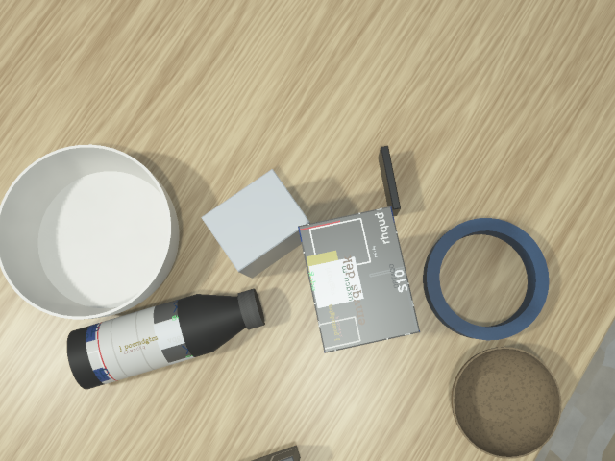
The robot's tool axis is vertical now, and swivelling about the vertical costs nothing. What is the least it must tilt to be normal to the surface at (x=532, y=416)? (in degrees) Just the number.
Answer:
46
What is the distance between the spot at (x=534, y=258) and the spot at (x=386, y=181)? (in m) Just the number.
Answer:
0.132
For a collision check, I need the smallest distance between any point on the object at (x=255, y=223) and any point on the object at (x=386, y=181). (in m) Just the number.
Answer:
0.065
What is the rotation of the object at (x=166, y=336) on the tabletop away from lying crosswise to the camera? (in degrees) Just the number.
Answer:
16
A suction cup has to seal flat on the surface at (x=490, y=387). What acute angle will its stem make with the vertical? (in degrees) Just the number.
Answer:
0
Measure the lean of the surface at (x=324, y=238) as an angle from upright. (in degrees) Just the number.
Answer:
90
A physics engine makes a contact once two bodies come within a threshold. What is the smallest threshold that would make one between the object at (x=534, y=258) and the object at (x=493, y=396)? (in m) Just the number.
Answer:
0.006
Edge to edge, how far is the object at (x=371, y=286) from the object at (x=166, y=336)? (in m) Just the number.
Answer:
0.046
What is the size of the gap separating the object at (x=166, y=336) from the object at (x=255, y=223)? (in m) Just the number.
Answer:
0.010
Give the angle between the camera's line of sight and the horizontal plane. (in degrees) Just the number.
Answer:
82
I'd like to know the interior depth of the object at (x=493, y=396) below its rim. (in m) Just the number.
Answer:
0.035
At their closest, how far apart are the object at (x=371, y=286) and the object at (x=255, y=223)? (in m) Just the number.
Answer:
0.013
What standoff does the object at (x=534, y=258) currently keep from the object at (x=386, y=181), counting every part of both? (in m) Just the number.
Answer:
0.039
